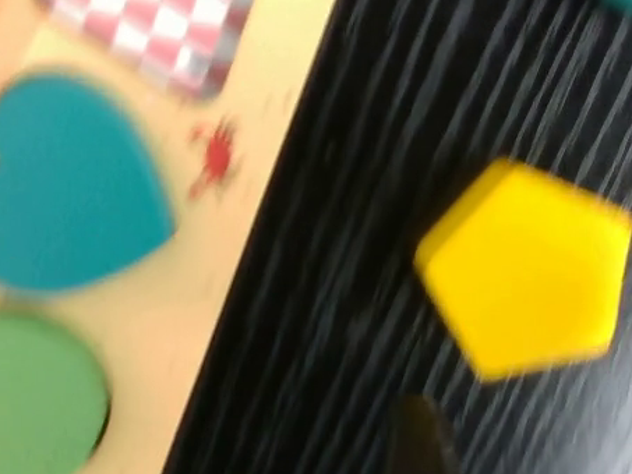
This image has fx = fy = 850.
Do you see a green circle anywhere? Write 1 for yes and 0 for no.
1

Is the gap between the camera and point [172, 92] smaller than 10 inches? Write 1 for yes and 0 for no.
1

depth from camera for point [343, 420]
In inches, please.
6.5

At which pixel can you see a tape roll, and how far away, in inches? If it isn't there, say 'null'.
null

